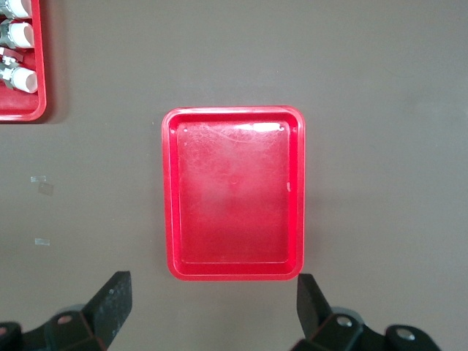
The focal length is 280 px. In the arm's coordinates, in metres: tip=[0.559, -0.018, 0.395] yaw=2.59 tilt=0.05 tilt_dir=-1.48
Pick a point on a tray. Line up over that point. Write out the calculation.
Tray: pixel (232, 160)
Going straight down, the gripper lands at: (235, 191)
Gap right in the picture ~ -0.004 m
Gap up in the picture ~ 0.062 m
Picture right, in the arm's axes = (cos(yaw), sin(yaw)) = (cos(2.59), sin(2.59)) = (-0.852, 0.524)
Picture up, in the arm's axes = (-sin(yaw), cos(yaw)) = (-0.524, -0.852)
Move = gap right * picture right + gap up * picture up = -0.004 * (-0.852, 0.524) + 0.062 * (-0.524, -0.852) = (-0.029, -0.055) m
Target = tip + move = (0.559, -0.018) + (-0.029, -0.055) = (0.530, -0.073) m
Distance to move = sqrt((-0.029)**2 + (-0.055)**2) = 0.062 m
Lined up to begin with (within 0.02 m)? 0.062 >= 0.02, so no
